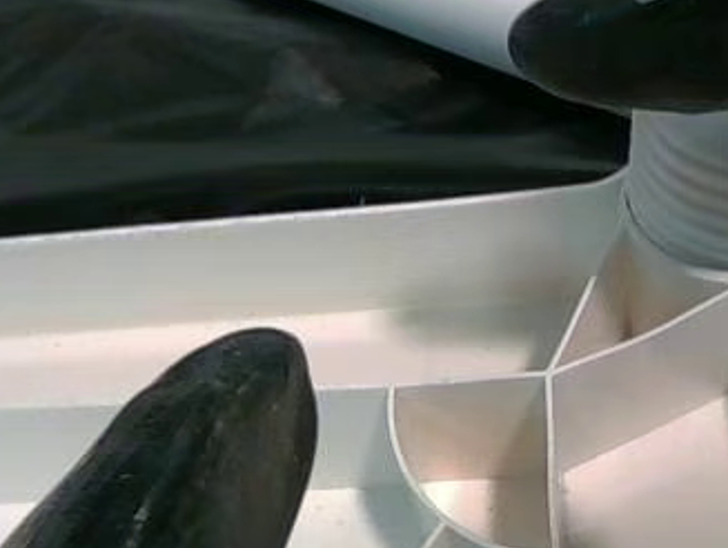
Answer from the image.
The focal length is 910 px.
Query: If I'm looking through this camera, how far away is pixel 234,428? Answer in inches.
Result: 3.2
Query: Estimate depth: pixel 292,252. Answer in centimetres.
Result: 21.3
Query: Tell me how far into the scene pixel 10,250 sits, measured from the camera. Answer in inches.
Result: 8.6
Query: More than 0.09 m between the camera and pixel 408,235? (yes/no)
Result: Yes.
